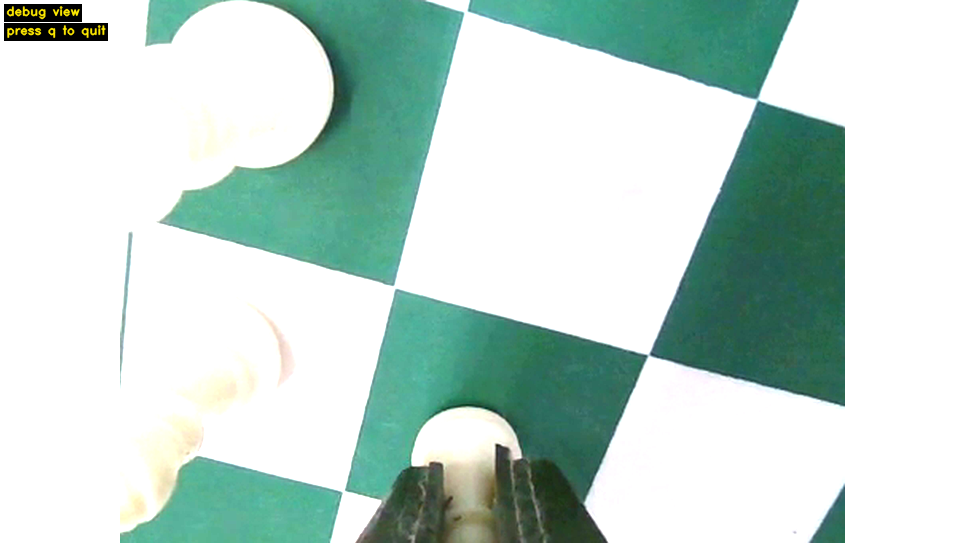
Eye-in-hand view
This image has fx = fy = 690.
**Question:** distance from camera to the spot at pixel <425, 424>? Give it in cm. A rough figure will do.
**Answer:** about 10 cm

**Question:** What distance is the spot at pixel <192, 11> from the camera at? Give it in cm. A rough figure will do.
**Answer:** about 8 cm

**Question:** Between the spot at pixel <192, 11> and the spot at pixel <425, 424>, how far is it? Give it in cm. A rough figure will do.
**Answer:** about 6 cm

